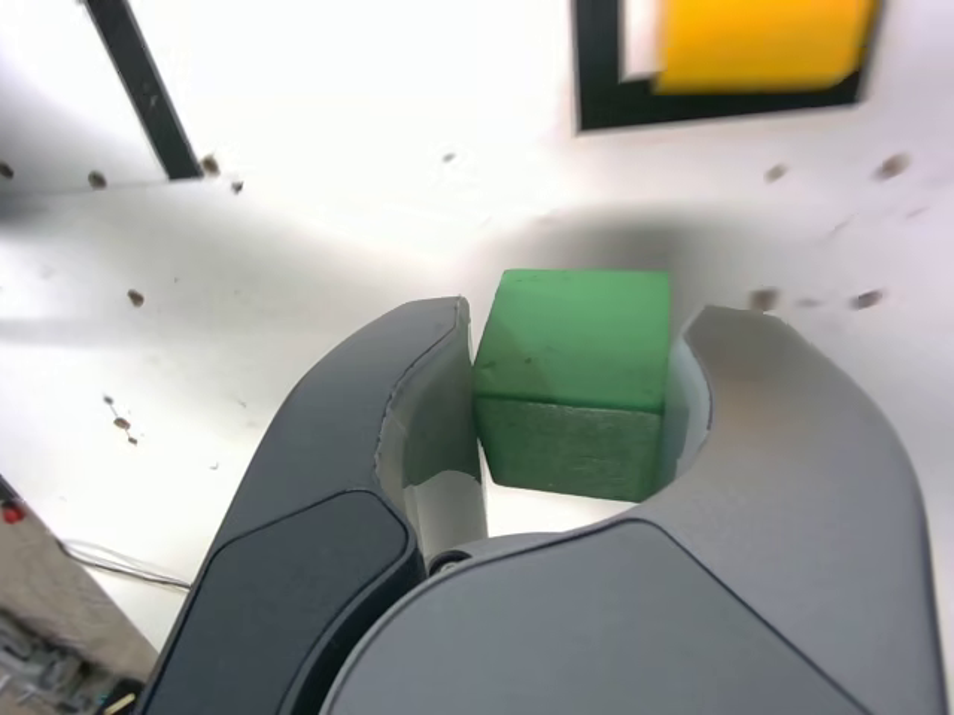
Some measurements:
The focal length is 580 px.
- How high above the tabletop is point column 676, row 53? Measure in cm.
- Its height is 7.8 centimeters.
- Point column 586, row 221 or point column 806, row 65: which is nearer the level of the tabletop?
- Point column 586, row 221 is lower.
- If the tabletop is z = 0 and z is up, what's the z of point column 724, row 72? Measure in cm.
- It's 7.7 centimeters up.
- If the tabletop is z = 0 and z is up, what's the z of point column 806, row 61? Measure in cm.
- It's 7.7 centimeters up.
